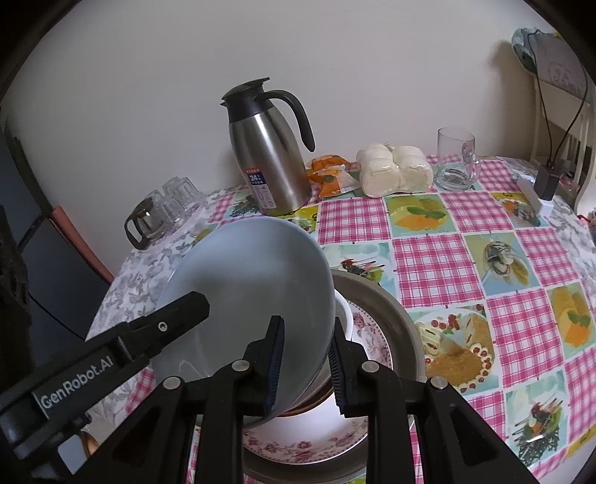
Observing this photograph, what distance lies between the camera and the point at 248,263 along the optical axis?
0.148 meters

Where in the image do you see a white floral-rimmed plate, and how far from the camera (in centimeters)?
(309, 443), 16.2 centimeters

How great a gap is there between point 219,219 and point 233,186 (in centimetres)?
17.2

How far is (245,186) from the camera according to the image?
613 millimetres

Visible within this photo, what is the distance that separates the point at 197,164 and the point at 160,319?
0.667 m

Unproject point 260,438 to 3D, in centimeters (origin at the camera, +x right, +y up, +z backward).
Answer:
(-4.0, -16.8, -17.0)

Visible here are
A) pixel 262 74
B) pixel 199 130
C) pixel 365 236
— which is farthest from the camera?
pixel 199 130

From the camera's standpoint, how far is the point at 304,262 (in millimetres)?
124

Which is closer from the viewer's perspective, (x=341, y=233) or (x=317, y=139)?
(x=341, y=233)

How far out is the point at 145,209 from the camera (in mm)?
527

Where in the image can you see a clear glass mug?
[456, 160]

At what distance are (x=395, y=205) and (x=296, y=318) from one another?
0.338 metres

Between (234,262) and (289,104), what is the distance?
1.013 ft

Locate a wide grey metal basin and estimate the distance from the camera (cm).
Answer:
(395, 309), 20.6 cm

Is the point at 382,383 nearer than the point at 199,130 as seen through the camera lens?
Yes

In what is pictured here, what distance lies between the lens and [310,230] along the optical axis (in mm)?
412

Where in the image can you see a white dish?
(345,317)

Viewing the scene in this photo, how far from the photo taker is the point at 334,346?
0.092 meters

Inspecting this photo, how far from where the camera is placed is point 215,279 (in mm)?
151

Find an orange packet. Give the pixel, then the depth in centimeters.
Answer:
(330, 175), 43.9 centimeters

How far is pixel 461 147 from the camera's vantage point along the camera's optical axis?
0.303 m

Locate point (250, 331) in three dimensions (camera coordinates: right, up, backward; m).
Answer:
(-0.034, -0.045, -0.143)
